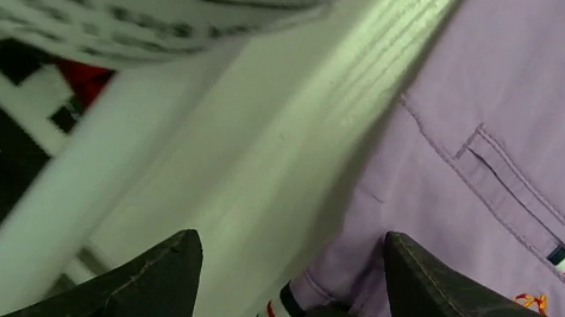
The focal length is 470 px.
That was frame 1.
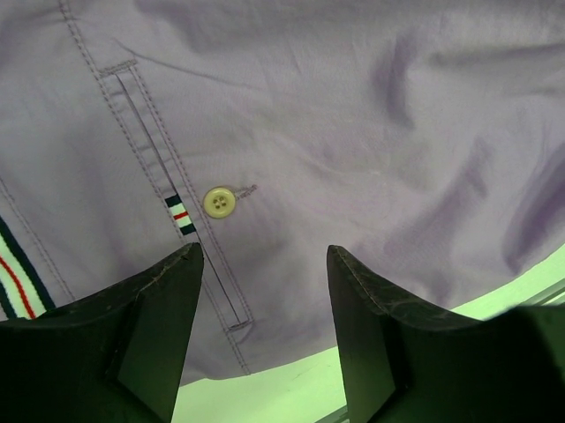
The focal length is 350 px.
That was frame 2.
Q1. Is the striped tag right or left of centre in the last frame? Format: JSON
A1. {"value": "left"}

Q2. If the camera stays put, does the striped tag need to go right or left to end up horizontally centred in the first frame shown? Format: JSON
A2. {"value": "left"}

